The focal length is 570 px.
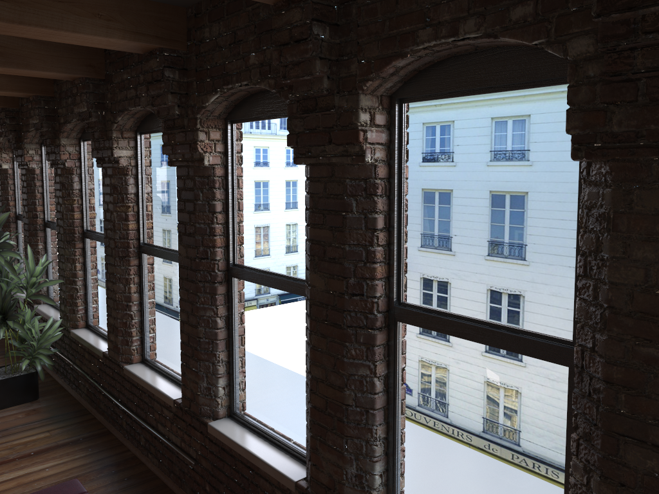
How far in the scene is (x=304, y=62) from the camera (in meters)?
2.54

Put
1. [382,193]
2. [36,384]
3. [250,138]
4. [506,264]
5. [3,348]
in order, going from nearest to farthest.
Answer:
[506,264] < [382,193] < [250,138] < [36,384] < [3,348]

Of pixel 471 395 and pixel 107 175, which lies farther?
pixel 107 175

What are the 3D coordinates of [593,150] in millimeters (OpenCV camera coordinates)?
(819, -219, 1767)

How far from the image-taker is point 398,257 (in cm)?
266

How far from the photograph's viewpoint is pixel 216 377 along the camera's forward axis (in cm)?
381

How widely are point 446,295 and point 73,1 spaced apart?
8.45ft

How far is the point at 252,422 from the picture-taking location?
12.1 feet

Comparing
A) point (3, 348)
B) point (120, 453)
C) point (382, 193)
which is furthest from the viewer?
point (3, 348)

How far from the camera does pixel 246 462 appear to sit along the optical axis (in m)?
3.45

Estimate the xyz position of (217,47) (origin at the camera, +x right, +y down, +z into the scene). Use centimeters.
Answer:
(-66, -102, 336)

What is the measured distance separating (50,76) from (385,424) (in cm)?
382

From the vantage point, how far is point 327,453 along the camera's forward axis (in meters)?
2.85

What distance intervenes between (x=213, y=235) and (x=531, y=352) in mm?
2232

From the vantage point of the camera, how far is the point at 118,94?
4537 mm

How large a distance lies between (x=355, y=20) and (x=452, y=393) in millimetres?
1670

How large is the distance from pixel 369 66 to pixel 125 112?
2.74 metres

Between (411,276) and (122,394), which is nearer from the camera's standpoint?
(411,276)

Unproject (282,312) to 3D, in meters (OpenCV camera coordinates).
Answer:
(-0.28, 0.54, 3.38)

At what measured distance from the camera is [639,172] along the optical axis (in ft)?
5.48

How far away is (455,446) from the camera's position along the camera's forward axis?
2.46 m

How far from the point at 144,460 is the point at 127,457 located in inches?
7.3

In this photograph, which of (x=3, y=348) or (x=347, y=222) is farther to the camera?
(x=3, y=348)
